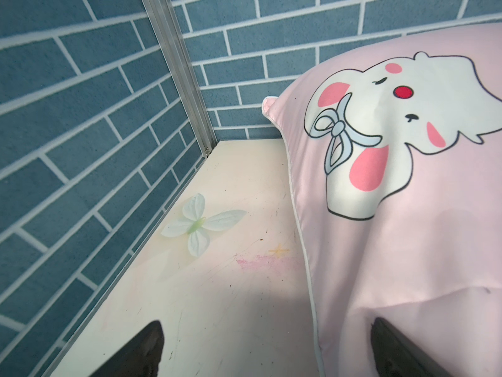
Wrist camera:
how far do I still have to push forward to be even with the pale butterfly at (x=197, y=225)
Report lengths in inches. 7.7
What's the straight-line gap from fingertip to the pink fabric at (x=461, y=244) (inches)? 3.5
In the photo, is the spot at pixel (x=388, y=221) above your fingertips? yes
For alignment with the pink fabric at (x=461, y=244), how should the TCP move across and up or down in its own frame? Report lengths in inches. right by 3.2; up by 1.3
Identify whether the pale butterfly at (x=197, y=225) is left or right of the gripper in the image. left
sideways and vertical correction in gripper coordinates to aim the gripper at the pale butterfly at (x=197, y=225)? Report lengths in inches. left by 4.1; down by 3.3
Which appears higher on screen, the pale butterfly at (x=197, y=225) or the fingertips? the pale butterfly at (x=197, y=225)
